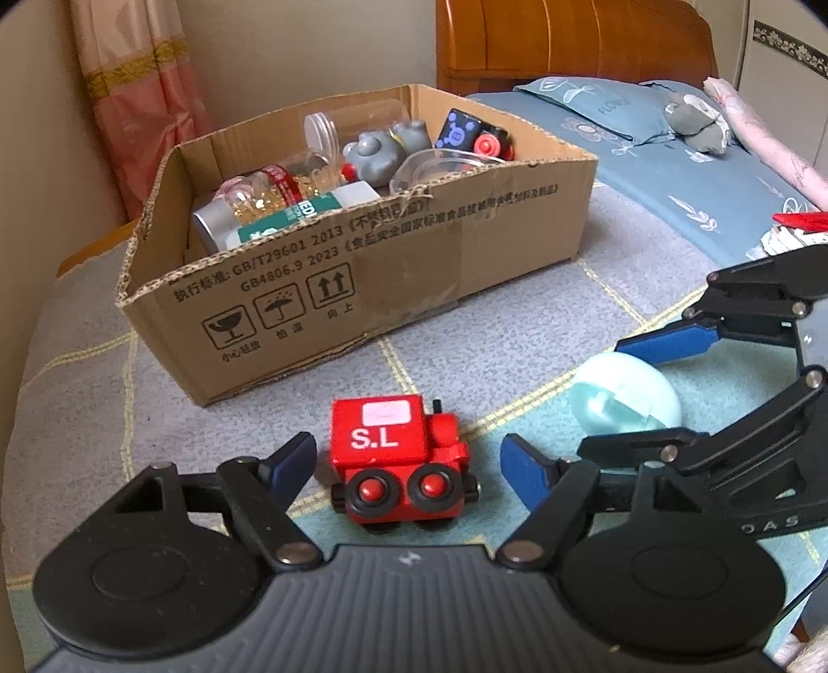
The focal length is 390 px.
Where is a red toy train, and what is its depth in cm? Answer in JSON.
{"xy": [401, 461], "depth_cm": 13.3}
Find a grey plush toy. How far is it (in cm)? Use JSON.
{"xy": [378, 152], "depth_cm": 24.4}
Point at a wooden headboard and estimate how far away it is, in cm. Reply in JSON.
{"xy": [492, 45], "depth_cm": 84.0}
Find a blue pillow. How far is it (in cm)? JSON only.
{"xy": [631, 111], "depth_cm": 74.1}
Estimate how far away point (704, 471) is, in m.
0.095
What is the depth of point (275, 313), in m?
0.160
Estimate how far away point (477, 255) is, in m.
0.194
